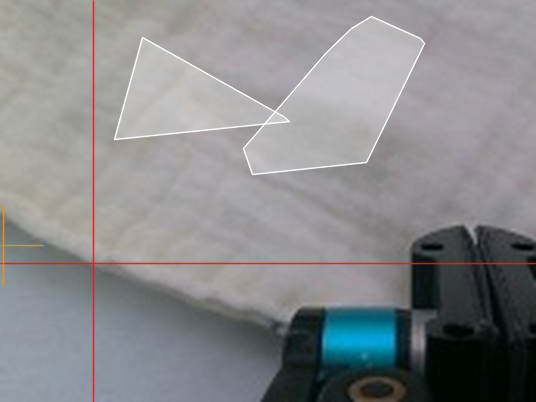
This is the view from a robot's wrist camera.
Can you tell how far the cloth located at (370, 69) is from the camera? Around 13.0 cm.
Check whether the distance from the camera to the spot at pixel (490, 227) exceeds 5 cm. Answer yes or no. Yes.
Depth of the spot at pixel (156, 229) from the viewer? Around 12.4 cm.
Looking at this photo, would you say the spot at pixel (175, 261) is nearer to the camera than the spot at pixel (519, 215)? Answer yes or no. No.
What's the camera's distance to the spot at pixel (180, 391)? Around 11.5 cm.
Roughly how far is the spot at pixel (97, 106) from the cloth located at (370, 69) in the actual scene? Around 5.1 cm.
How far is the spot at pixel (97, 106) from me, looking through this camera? Around 13.3 cm.
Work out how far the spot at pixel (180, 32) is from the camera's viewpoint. Around 14.6 cm.
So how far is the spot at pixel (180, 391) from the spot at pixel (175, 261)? Around 2.3 cm.
